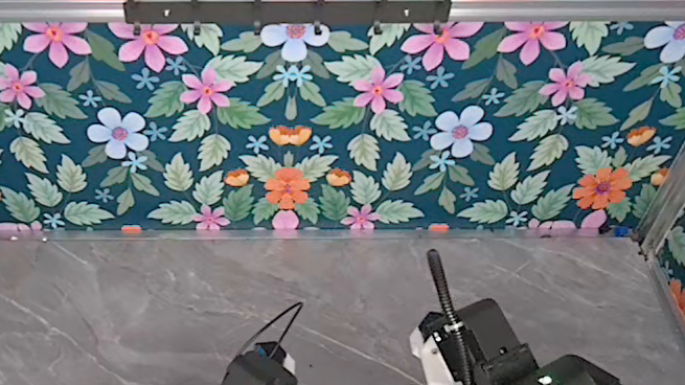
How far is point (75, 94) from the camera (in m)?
1.07
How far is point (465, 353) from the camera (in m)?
0.68
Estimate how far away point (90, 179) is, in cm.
119.5
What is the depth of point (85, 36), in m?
1.00
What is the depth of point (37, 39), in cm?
99.9
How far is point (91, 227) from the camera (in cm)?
126.6
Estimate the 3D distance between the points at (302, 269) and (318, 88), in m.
0.28
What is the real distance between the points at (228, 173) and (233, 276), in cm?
16.0
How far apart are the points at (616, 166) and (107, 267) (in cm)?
79.9
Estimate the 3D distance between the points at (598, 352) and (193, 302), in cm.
58.8
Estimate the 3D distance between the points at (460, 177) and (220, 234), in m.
0.39
